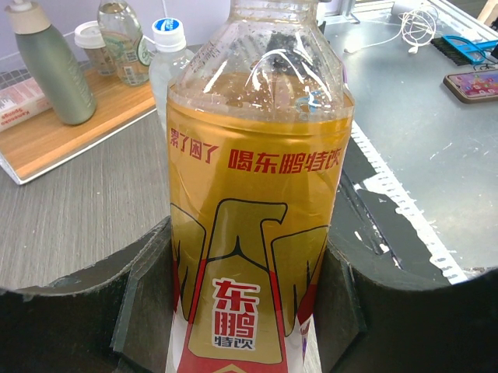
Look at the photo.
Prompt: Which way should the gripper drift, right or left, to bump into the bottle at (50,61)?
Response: Left

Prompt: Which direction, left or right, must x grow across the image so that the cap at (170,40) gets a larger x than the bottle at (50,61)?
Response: Right

